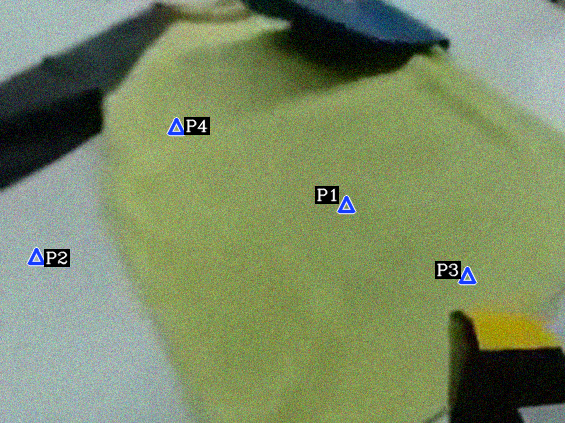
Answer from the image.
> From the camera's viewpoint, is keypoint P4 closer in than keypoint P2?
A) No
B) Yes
A
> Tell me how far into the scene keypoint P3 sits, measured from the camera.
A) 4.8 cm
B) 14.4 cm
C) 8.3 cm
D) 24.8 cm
D
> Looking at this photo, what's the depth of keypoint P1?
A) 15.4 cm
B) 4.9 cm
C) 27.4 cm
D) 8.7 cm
C
